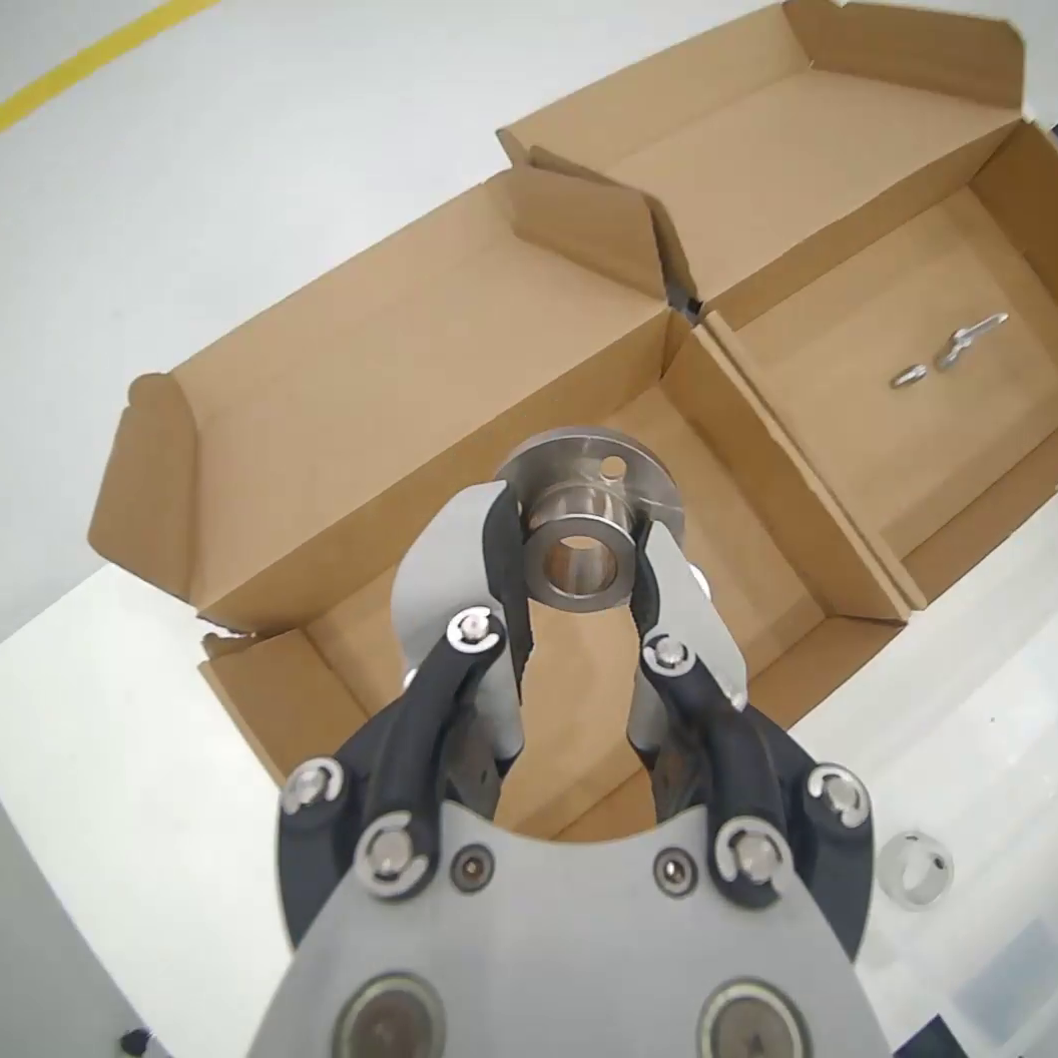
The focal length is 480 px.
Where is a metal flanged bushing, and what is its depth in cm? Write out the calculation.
Location: (587, 486)
Endpoints: (573, 428), (619, 602)
Size in pixels = √((619 − 573)² + (602 − 428)²) = 180 px
Real size ≈ 4.8 cm
Distance from the camera = focal length × real size / size in pixels = 480 × 4.8 / 180 = 12.8 cm
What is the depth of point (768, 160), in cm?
33.8
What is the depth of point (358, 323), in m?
0.39
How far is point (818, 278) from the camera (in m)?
0.35
